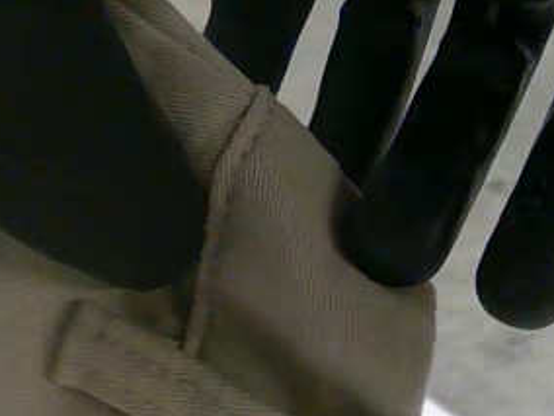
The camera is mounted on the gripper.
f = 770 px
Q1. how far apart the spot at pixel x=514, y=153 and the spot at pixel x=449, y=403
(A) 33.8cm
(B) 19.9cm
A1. B

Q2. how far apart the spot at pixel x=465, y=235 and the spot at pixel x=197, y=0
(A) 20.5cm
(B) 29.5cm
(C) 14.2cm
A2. B

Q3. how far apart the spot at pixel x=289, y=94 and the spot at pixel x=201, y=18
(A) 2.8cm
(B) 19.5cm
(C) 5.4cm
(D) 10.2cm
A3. D

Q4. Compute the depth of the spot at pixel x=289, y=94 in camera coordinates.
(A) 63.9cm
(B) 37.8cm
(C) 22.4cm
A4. A

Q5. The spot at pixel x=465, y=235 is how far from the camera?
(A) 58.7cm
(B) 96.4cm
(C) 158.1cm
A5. A

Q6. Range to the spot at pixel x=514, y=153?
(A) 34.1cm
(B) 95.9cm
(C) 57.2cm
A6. C

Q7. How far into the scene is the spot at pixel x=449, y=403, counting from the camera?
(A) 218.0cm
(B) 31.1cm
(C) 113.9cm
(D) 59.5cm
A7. D

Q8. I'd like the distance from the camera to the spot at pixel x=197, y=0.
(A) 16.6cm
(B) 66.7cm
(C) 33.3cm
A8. B

